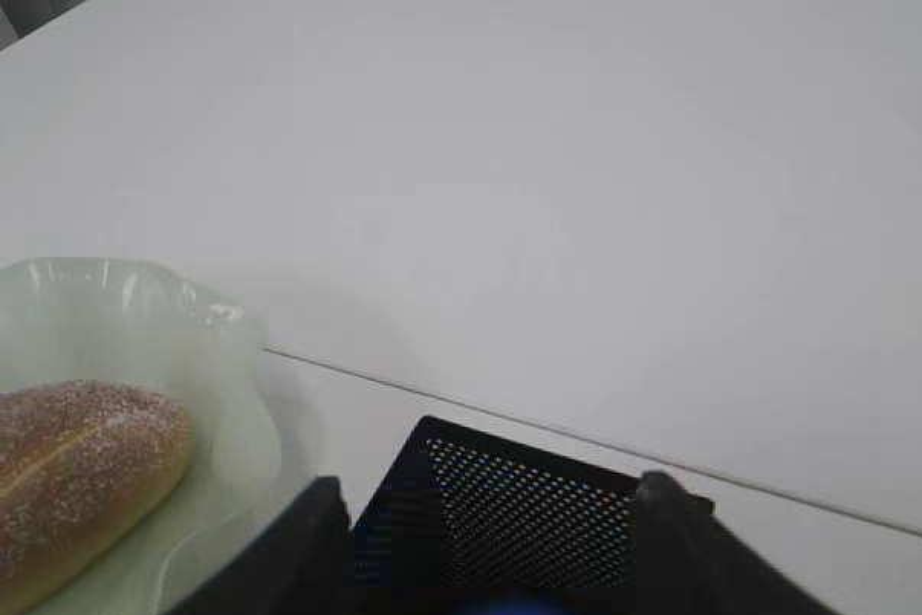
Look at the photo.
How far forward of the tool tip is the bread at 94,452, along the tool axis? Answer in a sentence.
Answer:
Along the gripper's pointing direction, the bread at 94,452 lies ahead of the fingertips by 12.4 cm.
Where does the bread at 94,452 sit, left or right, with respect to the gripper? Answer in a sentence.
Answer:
Aligning the TCP with the bread at 94,452 requires a shift to the left.
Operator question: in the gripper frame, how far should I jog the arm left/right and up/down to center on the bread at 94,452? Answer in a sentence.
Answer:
To line the gripper up with the bread at 94,452 in its own frame, it should move 13.1 cm left and 7.0 cm down.
